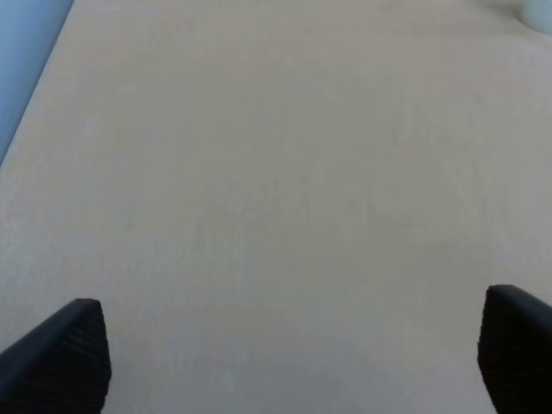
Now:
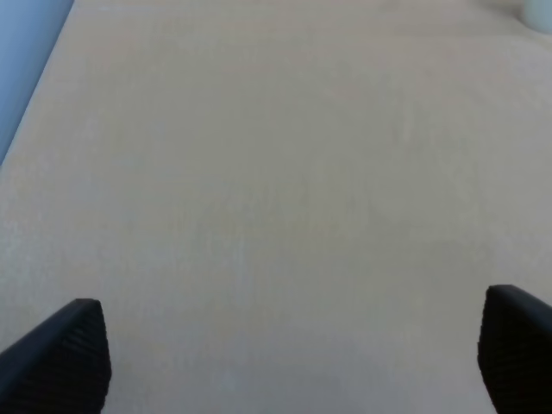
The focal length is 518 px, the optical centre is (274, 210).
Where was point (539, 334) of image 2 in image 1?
on the gripper
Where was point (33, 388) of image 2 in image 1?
on the gripper
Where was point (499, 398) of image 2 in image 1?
on the gripper
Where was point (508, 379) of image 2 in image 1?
on the gripper
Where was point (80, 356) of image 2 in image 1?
on the gripper
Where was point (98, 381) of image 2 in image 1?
on the gripper
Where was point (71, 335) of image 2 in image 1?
on the gripper
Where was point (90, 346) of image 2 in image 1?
on the gripper
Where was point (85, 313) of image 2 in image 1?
on the gripper
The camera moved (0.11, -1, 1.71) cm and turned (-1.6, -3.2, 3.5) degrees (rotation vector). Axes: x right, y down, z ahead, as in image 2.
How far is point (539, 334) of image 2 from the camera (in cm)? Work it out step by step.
Same point in image 1: it moves with the camera, so can't triangulate
Estimated depth ≈ 10.0 cm
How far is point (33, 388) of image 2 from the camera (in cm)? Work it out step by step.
Same point in image 1: it moves with the camera, so can't triangulate
Estimated depth ≈ 9.0 cm
